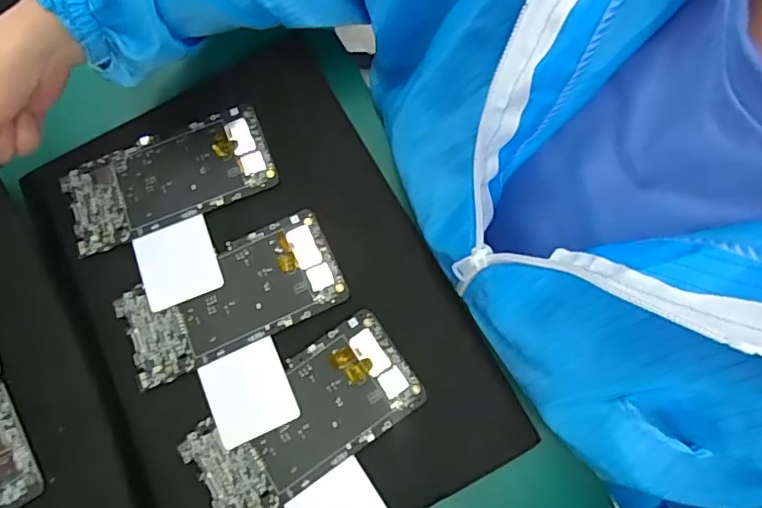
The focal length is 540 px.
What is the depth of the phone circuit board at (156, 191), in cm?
41.1
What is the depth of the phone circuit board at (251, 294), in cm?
38.5
